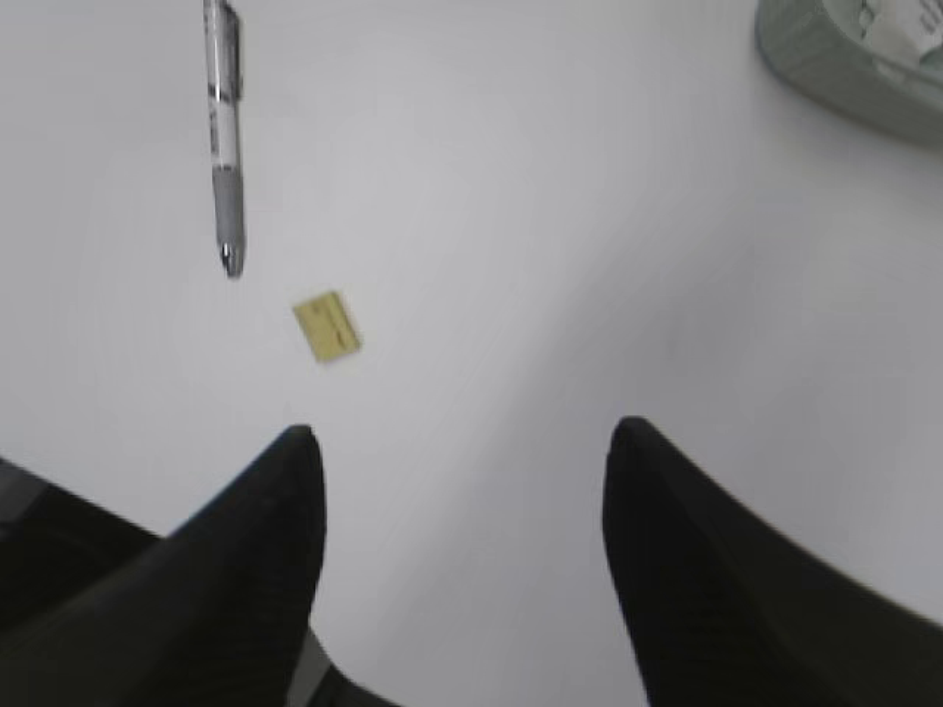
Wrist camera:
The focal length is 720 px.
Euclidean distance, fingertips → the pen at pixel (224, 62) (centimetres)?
28.6 centimetres
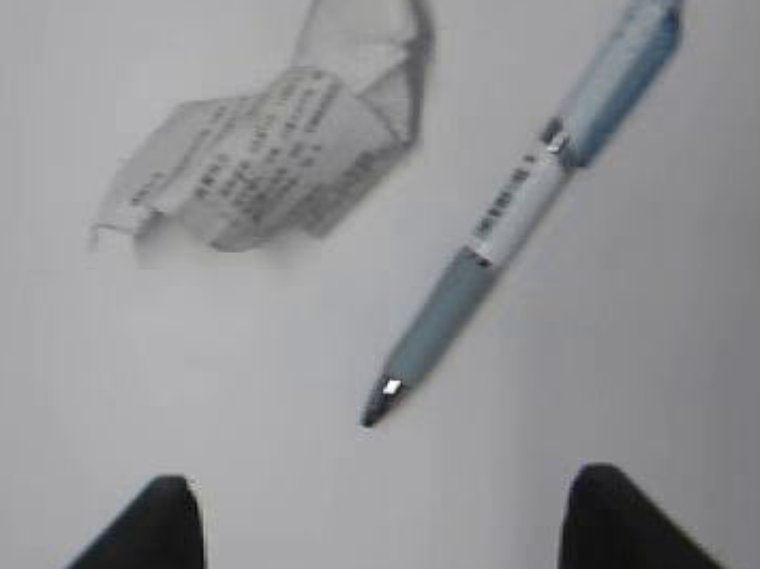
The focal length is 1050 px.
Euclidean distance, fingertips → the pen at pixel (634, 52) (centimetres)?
17.5 centimetres
